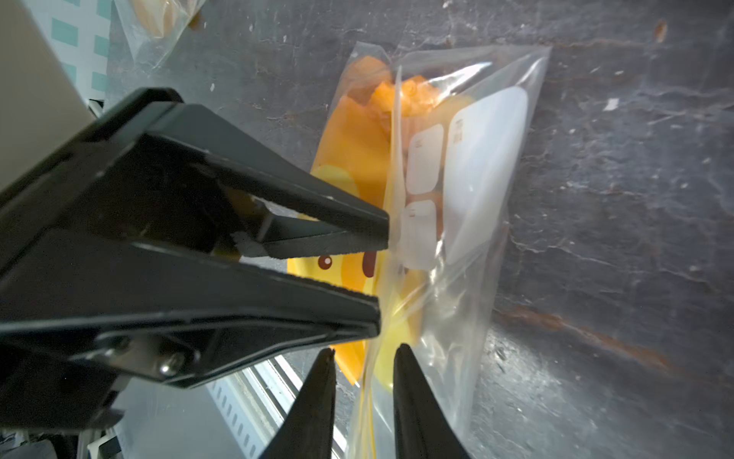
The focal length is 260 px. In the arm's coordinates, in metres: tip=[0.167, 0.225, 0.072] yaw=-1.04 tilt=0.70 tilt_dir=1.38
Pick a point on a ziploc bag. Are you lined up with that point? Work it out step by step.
Ziploc bag: at (457, 118)
Spot straight below the gripper: (414, 321)
Gap right in the image ≈ 0.020 m
Gap up in the image ≈ 0.099 m
Image right, in the arm's axes = (cos(yaw), sin(yaw)) = (cos(-1.04), sin(-1.04)) = (0.506, -0.862)
Image up, in the arm's axes = (-sin(yaw), cos(yaw)) = (0.862, 0.506)
Move = gap right × image right + gap up × image up = 0.020 × (0.506, -0.862) + 0.099 × (0.862, 0.506) = (0.095, 0.033) m
Goal = tip + move = (0.167, 0.225) + (0.095, 0.033) = (0.262, 0.258) m
Distance to move = √(0.095² + 0.033²) = 0.101 m
Lined up (within 0.02 m)? 0.101 ≥ 0.02, so no
